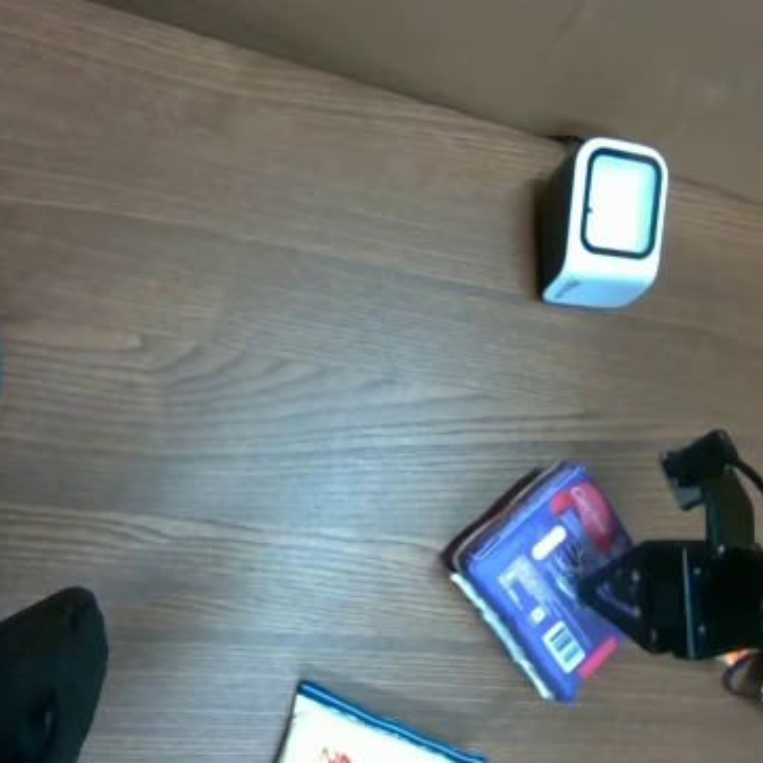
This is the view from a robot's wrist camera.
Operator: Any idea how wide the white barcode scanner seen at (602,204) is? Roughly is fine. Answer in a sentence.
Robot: The width across the white barcode scanner seen at (602,204) works out to 11 centimetres.
